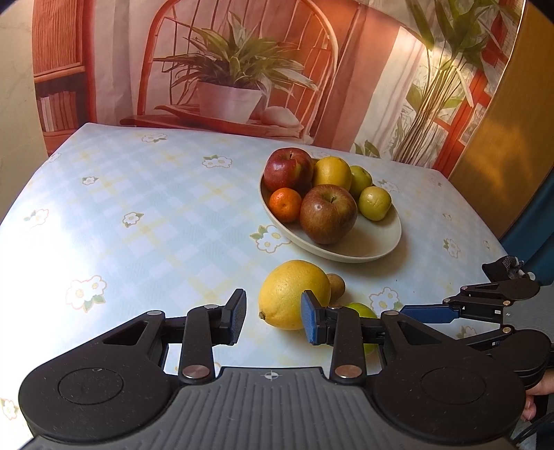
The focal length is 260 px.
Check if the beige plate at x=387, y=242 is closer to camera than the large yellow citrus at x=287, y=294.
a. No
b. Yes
a.
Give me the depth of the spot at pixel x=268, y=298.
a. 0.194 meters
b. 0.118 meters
a.
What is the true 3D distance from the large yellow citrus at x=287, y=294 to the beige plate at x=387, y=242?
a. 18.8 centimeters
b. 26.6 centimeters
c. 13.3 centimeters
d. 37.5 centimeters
a.
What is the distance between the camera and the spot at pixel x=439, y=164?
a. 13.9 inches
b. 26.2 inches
b.
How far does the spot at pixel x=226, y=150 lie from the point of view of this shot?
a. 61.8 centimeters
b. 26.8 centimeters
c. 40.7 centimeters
c.
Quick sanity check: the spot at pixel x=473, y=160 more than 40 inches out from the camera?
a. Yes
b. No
b.
